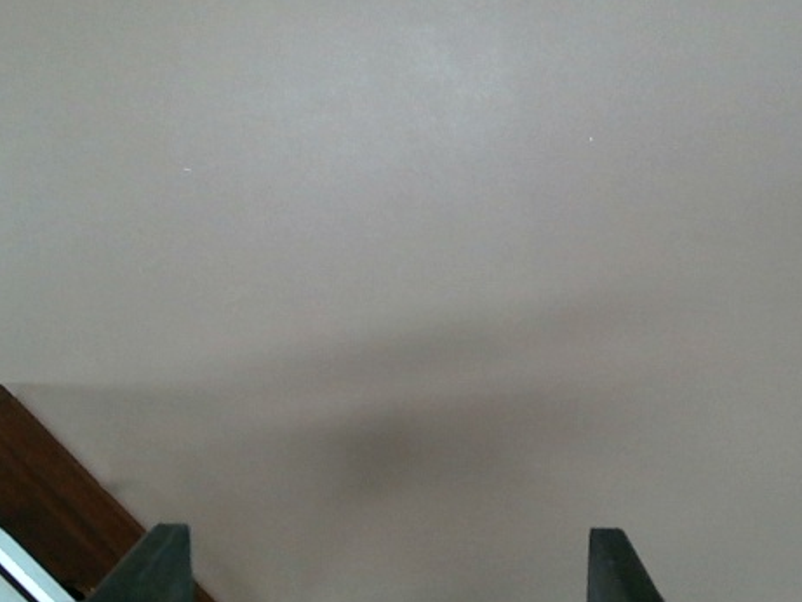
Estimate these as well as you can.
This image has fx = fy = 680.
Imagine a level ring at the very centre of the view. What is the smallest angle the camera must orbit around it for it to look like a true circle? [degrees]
12°
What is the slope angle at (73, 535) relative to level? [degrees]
89°
